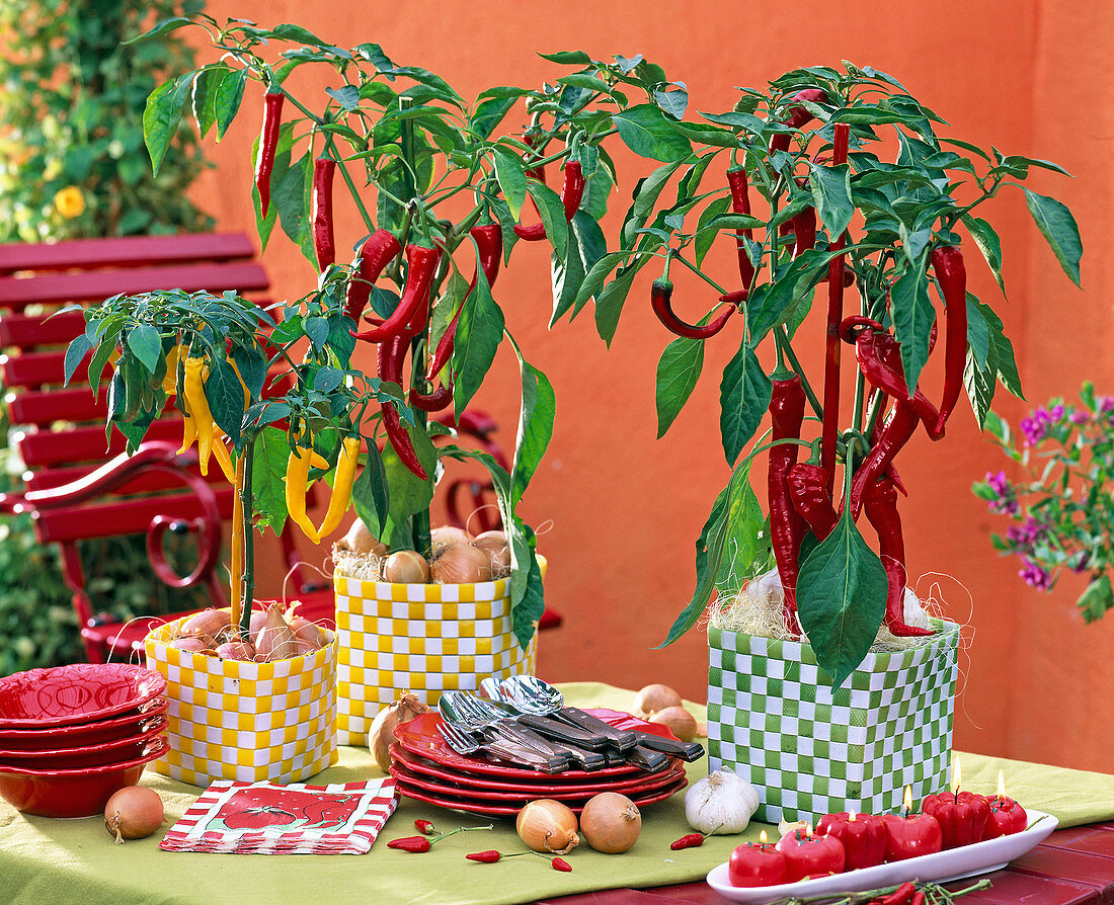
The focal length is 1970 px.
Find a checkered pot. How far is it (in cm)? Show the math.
Pixel: (830, 725)
Edge pixels: (708, 718), (950, 729)
Apparent size = sqrt((950 - 708)^2 + (729 - 718)^2) = 242 px
Actual size ≈ 17.1 cm
Depth = focal length * actual size / apparent size = 1970 * 17.1 / 242 = 139.2 cm
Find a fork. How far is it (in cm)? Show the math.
Pixel: (497, 748)
Edge pixels: (436, 730), (566, 768)
Apparent size = sqrt((566 - 436)^2 + (768 - 730)^2) = 135 px
Actual size ≈ 9.6 cm
Depth = focal length * actual size / apparent size = 1970 * 9.6 / 135 = 140.1 cm
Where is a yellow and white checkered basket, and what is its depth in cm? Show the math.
Pixel: (418, 645)
Edge pixels: (337, 667), (543, 573)
Apparent size = sqrt((543 - 337)^2 + (667 - 573)^2) = 226 px
Actual size ≈ 17.8 cm
Depth = focal length * actual size / apparent size = 1970 * 17.8 / 226 = 155.2 cm
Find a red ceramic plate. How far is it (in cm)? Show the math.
Pixel: (511, 809)
Edge pixels: (398, 790), (688, 783)
Apparent size = sqrt((688 - 398)^2 + (790 - 783)^2) = 290 px
Actual size ≈ 20.4 cm
Depth = focal length * actual size / apparent size = 1970 * 20.4 / 290 = 138.6 cm
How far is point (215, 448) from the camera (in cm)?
146.6
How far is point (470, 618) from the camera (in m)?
1.543
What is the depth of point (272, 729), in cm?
145.8
